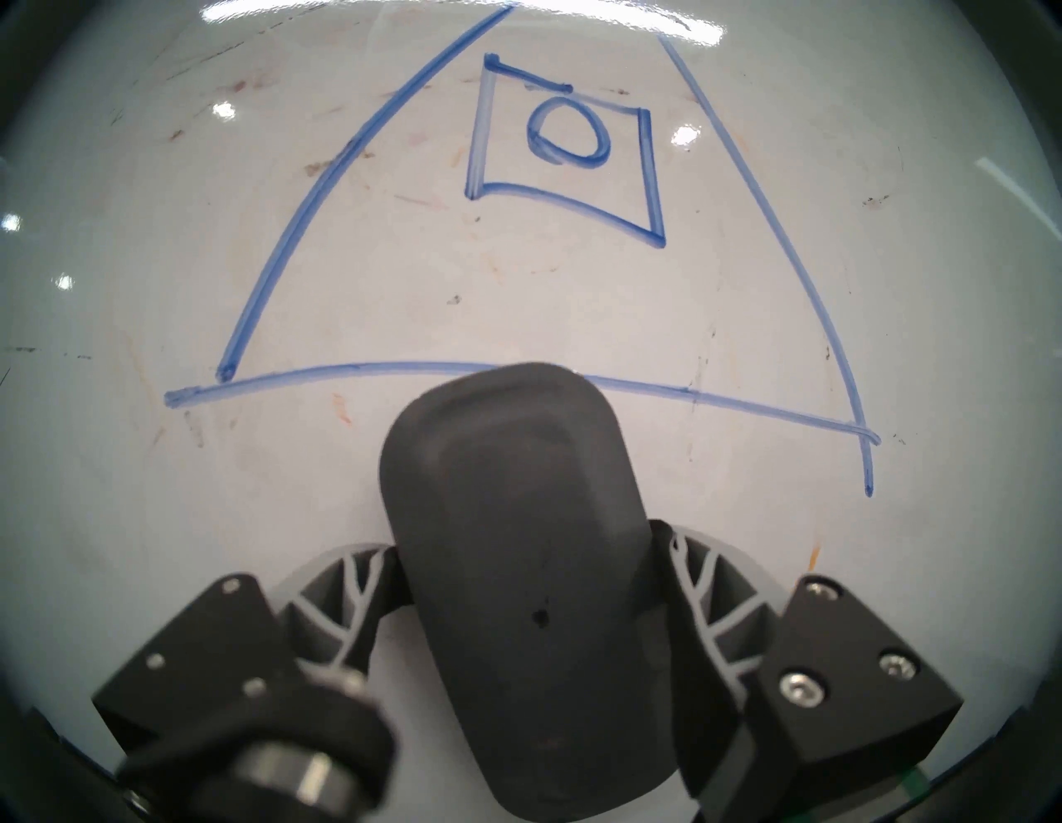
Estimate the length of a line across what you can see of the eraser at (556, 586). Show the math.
Physical size ≈ 5.9 cm
Edge pixels: (424, 634), (656, 550)
Size in pixels = √((656 − 424)² + (634 − 550)²) = 247 px
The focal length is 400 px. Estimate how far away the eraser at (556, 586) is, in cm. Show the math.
Distance = focal length × physical size ÷ size in pixels = 400 × 5.9 ÷ 247 = 9.6 cm
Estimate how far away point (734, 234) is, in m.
0.128
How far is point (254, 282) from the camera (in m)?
0.105
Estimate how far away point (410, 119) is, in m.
0.113
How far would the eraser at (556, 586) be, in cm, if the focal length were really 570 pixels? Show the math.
Distance = focal length × physical size ÷ size in pixels = 570 × 5.9 ÷ 247 = 13.6 cm
